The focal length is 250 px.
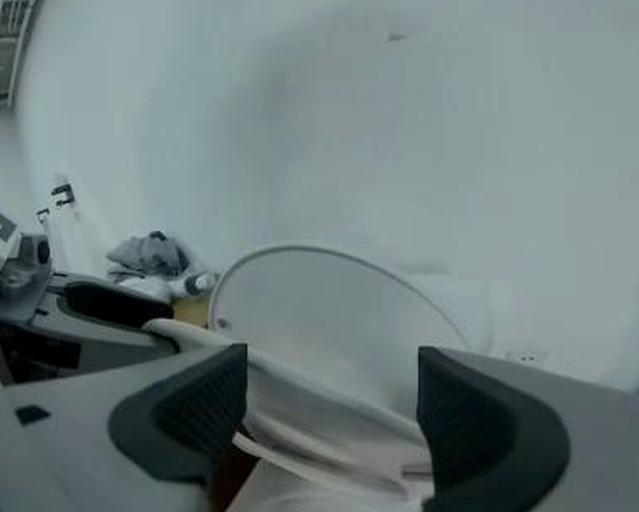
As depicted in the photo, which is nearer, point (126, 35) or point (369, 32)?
point (369, 32)

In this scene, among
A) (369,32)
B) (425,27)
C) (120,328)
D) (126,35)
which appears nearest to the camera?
(120,328)

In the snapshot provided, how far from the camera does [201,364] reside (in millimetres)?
75

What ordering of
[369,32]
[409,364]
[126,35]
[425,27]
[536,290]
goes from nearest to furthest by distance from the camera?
1. [409,364]
2. [425,27]
3. [369,32]
4. [536,290]
5. [126,35]

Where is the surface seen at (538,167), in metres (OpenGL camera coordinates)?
(0.313, 0.118, -0.270)

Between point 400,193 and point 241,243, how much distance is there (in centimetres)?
37.7

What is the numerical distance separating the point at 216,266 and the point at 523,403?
694 millimetres

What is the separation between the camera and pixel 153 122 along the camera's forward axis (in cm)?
54.0

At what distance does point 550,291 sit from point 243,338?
1.608ft

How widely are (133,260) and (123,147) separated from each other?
14.90 inches

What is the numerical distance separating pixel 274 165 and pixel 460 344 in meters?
0.408

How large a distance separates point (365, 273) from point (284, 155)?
12.36 inches

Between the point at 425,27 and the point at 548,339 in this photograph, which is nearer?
the point at 425,27

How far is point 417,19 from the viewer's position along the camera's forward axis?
0.245 metres

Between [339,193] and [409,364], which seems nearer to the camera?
[409,364]

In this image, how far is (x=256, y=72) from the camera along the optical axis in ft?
1.233

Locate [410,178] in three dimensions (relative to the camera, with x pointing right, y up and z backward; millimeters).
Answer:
(141, 117, -358)

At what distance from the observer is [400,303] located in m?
0.203

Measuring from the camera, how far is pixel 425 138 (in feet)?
1.058

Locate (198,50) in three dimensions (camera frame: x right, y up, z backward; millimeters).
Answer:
(-265, 426, -399)

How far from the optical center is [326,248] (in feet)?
0.716

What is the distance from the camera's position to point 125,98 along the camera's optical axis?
0.557 metres

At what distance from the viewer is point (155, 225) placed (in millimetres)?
723
